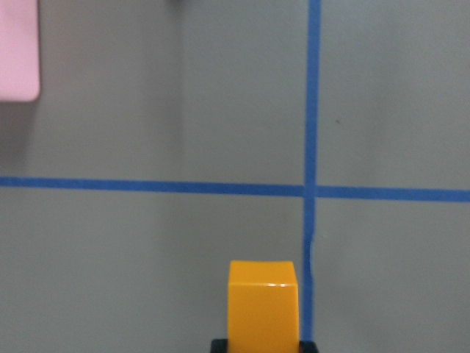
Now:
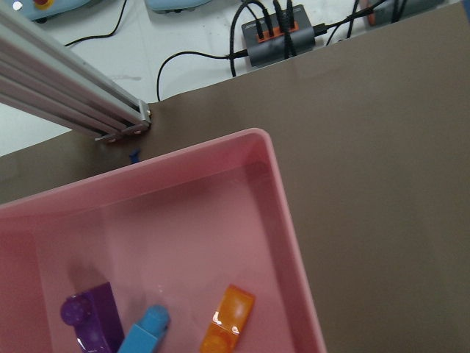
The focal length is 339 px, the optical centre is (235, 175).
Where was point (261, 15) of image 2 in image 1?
out of view
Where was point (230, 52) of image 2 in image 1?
out of view
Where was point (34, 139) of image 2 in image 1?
out of view
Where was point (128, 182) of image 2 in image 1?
out of view
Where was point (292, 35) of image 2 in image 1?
out of view
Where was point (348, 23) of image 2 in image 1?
out of view
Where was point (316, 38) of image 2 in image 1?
out of view
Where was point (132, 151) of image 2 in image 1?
out of view
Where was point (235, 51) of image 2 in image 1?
out of view
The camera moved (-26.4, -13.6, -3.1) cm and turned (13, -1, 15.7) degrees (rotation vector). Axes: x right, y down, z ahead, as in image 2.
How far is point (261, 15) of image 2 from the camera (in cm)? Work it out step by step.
Same point in image 1: out of view, so can't triangulate
Depth by eye ≈ 50.5 cm
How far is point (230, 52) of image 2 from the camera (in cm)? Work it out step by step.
Same point in image 1: out of view, so can't triangulate
Depth by eye ≈ 48.9 cm
